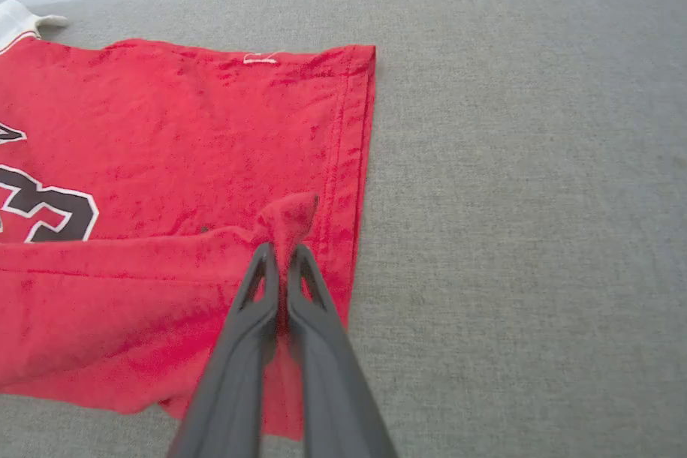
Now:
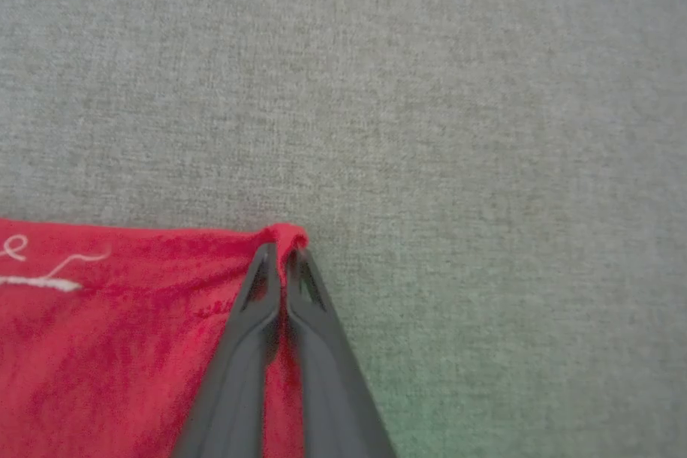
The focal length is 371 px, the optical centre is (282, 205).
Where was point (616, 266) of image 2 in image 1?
[540, 120]
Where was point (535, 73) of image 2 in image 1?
[484, 53]
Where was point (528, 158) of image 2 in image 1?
[483, 83]
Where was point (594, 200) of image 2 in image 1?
[523, 96]
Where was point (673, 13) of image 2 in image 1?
[570, 23]
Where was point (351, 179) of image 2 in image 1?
[395, 95]
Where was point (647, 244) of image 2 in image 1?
[558, 111]
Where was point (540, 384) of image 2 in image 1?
[502, 164]
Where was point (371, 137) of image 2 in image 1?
[403, 81]
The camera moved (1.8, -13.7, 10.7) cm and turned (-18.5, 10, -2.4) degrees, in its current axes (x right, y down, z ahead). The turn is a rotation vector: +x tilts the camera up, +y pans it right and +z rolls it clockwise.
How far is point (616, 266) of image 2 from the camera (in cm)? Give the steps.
Same point in image 1: (540, 120)
Lens distortion: too large to triangulate
Depth: about 11.2 cm
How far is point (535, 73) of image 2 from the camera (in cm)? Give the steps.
Same point in image 1: (484, 53)
Lens distortion: small
With the camera's turn undone = (484, 53) rotated by (18.5, -10, 2.4) degrees = (447, -83)
Parallax in y = -83 - 73 = -156 px
Pixels from centre = -83 - 205 = -288 px
Depth = (focal length * move down - pixels from centre * move ahead) / parallax = (371 * (-13.7) - (-288) * 10.7) / (-156) = (-5082.7 - (-3081.6)) / (-156) = -2001.1 / (-156) = 12.8 cm
